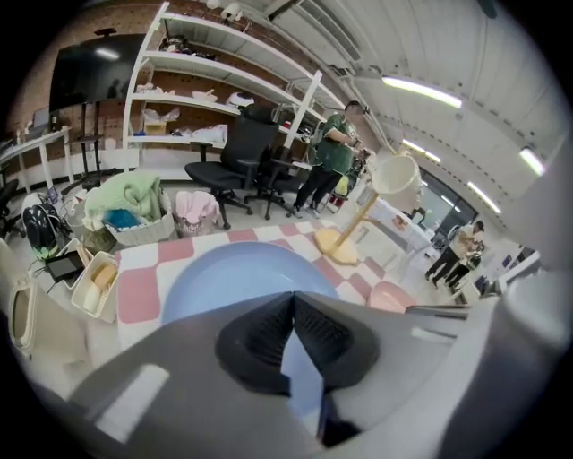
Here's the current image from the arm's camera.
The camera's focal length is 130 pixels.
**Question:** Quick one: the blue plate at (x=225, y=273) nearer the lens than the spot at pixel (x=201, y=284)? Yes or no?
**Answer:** No

